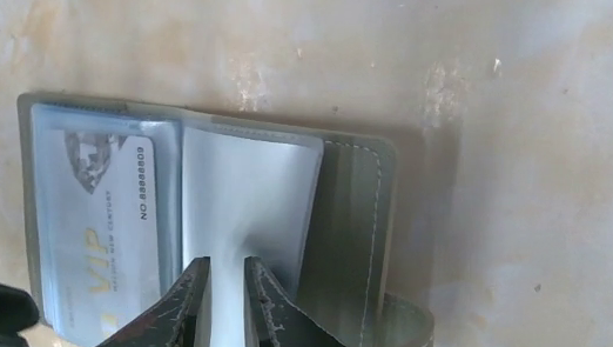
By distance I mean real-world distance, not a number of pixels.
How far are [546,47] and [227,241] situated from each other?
100 mm

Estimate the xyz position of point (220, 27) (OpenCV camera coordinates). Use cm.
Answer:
(-2.7, -4.6, 15.9)

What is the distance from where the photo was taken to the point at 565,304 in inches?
5.23

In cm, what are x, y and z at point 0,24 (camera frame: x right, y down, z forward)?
(-12.8, -6.3, 20.0)

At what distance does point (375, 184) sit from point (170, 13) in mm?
87

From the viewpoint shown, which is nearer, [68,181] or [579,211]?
[579,211]

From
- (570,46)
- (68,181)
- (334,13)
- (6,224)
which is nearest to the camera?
(570,46)

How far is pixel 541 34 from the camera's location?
0.126 meters

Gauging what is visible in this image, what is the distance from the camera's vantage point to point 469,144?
0.136 metres

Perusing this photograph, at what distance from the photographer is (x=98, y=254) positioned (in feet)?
0.592

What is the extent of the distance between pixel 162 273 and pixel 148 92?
64 millimetres

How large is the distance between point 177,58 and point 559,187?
0.386ft

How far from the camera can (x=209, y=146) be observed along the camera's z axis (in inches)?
6.15

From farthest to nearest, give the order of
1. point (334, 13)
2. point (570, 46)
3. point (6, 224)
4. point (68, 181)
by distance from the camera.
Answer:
point (6, 224) > point (68, 181) > point (334, 13) > point (570, 46)

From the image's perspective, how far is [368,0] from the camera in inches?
5.53

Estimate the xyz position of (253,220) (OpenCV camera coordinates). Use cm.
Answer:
(-1.6, 1.4, 15.2)

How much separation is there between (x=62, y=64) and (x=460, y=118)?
0.147m

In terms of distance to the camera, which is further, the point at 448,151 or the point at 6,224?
the point at 6,224

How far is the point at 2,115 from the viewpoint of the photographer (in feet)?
0.688

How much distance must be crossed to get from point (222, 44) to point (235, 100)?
0.018 meters

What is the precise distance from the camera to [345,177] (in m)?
0.147

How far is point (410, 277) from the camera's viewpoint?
0.147 metres
